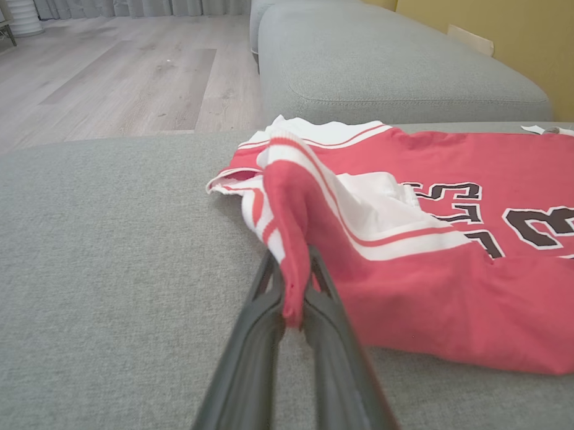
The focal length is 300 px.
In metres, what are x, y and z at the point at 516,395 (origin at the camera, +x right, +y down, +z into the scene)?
(0.107, 0.084, 0.131)

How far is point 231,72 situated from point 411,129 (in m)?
1.578

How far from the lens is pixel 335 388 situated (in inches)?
2.31

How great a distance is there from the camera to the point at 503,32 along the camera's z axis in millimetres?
764

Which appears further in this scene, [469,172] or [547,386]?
[469,172]

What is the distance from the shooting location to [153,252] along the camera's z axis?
0.643 ft

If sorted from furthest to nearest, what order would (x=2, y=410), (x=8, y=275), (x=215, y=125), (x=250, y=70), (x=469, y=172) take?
(x=250, y=70)
(x=215, y=125)
(x=469, y=172)
(x=8, y=275)
(x=2, y=410)

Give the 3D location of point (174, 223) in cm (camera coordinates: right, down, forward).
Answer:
(-8.0, 0.6, 21.6)

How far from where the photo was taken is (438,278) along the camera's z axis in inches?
5.45

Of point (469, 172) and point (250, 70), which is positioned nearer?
point (469, 172)

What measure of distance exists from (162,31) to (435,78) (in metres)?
2.641

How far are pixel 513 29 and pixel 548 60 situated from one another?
0.155m

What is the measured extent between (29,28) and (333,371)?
348.9 centimetres

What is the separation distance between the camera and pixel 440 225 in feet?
0.553

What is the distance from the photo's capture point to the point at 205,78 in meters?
1.632

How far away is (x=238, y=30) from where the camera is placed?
101.06 inches

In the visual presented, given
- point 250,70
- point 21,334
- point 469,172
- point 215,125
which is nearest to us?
point 21,334

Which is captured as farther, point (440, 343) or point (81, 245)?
point (81, 245)

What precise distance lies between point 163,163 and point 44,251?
12.5 cm

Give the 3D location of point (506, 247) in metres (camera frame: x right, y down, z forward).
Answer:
(0.142, 0.021, 0.190)

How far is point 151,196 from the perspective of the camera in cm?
24.4

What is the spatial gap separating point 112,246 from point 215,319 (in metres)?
0.096

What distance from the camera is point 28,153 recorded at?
33.0cm
